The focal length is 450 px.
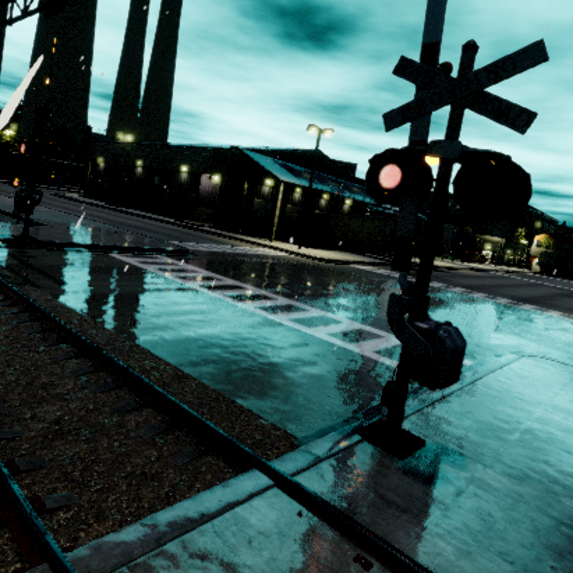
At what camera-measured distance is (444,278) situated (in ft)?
121

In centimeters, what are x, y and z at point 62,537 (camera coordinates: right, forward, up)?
(-177, 368, -196)

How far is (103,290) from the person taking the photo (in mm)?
12386

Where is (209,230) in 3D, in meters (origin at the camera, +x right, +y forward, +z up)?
(-6.83, 39.26, 5.06)

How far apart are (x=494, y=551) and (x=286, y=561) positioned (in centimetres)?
201

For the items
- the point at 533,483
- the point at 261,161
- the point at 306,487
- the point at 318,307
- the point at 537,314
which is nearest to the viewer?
the point at 306,487

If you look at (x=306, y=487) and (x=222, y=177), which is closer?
(x=306, y=487)

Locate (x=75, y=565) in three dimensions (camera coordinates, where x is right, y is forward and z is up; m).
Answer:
(-1.49, 3.31, -1.95)

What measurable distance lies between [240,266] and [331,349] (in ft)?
39.1

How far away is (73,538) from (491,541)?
3.74m

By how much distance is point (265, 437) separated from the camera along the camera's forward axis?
5.91 meters

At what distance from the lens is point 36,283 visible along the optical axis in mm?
11826

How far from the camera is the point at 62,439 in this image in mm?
4988

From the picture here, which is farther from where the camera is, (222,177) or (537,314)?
(222,177)

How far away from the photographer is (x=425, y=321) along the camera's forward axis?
5.75 meters

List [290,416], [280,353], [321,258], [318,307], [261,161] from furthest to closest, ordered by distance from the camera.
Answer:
[261,161]
[321,258]
[318,307]
[280,353]
[290,416]

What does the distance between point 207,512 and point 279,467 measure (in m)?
1.08

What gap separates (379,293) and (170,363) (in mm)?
14902

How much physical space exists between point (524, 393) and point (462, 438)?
344cm

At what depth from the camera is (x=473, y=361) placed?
39.4 ft

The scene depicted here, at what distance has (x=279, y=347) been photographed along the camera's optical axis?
10143 mm

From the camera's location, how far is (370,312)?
636 inches

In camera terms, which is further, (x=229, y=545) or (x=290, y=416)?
(x=290, y=416)
